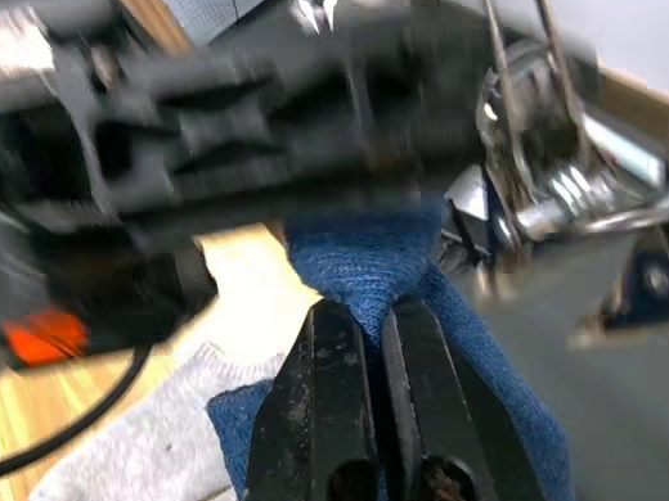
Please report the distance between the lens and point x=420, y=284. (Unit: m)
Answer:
I'd say 0.093 m.
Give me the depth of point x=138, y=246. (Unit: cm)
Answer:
Close to 7.9 cm.
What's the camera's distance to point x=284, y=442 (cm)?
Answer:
The depth is 6.2 cm.
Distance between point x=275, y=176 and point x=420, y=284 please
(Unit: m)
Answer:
It comes to 0.034 m.
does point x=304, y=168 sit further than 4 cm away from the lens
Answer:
Yes
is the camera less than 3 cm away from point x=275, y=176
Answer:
No
